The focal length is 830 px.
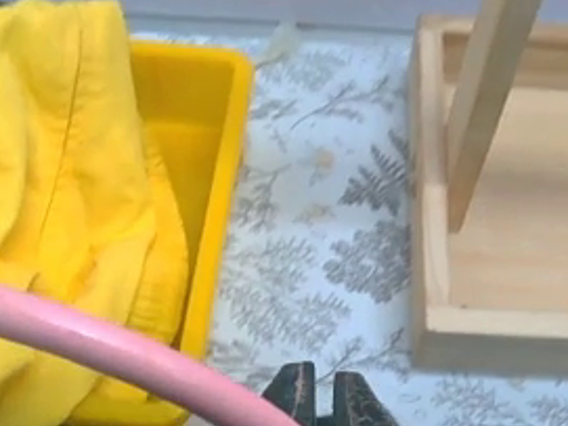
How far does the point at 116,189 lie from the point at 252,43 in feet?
0.675

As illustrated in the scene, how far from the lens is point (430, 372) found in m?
0.466

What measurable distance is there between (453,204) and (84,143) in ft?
0.701

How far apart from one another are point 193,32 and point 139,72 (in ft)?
0.410

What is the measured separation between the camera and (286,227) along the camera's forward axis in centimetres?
52.3

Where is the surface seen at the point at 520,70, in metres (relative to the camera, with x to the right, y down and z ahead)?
(0.165, -0.098, 0.572)

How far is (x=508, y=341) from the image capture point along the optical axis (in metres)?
0.430

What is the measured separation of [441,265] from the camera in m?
0.448

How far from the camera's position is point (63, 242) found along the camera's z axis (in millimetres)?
439

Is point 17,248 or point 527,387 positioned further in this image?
point 527,387

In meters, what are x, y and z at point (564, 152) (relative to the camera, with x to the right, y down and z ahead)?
(0.190, -0.041, 0.550)

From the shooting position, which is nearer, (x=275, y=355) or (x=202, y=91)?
(x=275, y=355)

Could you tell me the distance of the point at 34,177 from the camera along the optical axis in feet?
1.441

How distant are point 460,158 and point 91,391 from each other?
0.231 metres

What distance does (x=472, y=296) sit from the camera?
0.488 meters

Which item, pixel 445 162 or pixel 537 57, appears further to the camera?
pixel 537 57

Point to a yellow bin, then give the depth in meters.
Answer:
[191, 118], 0.541 meters

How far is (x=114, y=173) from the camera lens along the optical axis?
0.458 m
